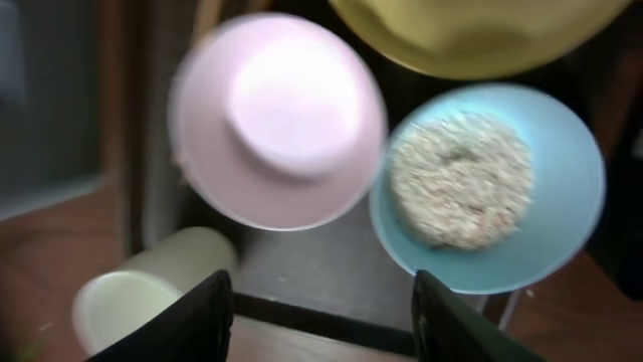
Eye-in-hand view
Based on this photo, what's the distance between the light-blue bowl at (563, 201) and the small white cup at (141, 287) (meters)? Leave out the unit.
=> 0.257
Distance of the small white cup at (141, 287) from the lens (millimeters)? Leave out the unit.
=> 195
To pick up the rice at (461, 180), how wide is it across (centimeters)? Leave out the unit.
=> 9.2
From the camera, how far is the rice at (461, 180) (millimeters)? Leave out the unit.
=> 208
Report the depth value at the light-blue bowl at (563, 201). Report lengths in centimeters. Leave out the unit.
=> 19.1
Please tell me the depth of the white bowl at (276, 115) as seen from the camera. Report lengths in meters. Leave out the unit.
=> 0.226
